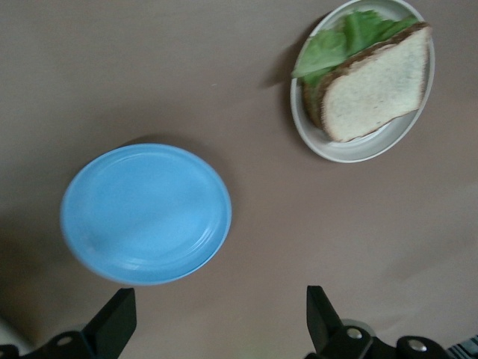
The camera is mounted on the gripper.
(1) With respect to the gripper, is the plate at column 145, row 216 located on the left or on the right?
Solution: Left
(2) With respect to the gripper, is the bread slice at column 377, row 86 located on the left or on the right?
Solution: Right
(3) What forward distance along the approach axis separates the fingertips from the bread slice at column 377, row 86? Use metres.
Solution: 0.197 m
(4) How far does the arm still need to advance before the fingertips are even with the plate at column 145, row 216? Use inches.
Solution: 8.3 in
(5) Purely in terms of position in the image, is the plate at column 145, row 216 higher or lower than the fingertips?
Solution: Higher
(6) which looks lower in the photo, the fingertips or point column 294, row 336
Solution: Point column 294, row 336
